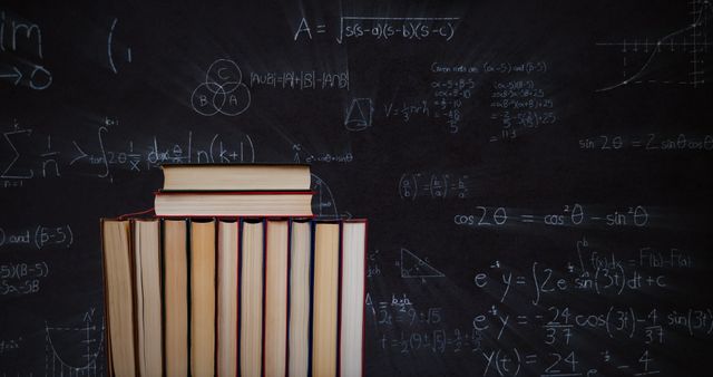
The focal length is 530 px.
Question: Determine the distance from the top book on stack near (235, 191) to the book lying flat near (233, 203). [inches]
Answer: 0.7 inches.

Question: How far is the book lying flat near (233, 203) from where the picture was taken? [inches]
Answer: 27.6 inches.

